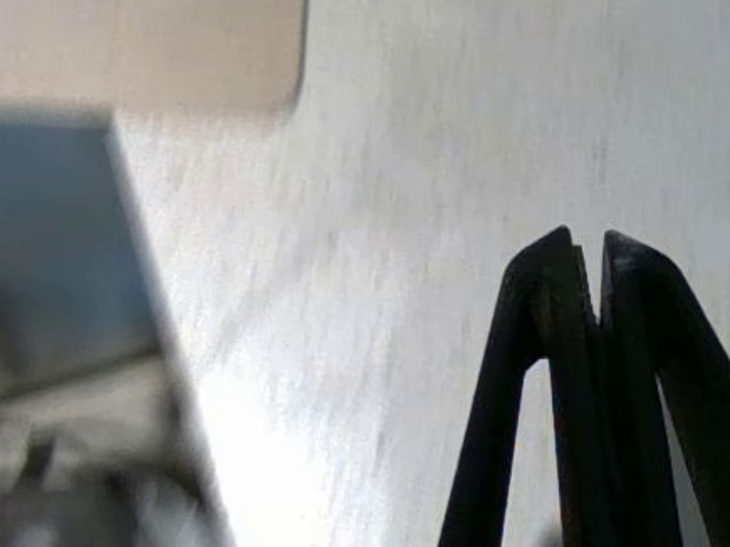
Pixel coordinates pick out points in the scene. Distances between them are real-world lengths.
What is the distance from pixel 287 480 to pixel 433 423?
0.161 feet

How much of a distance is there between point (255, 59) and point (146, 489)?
0.703 metres

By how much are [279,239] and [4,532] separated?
0.686m

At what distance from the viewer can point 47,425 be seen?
121.6cm

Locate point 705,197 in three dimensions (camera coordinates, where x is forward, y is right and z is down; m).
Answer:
(0.361, 0.118, -0.027)

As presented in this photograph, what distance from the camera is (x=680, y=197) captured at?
0.362m

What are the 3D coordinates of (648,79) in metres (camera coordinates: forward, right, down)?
(0.371, 0.100, -0.068)

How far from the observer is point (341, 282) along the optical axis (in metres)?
0.354

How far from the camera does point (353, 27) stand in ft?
1.225

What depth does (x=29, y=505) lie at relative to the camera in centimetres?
95.5

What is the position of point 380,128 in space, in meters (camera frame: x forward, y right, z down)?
(0.366, 0.006, -0.049)

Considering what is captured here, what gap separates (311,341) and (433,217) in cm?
5.8

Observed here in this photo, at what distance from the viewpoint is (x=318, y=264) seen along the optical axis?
0.355 meters

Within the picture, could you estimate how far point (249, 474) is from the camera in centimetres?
33.7

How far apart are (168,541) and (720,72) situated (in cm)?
73.3

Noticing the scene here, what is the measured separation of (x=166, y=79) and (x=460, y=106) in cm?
9.8

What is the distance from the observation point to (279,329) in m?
0.349

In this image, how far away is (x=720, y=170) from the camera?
36.2cm
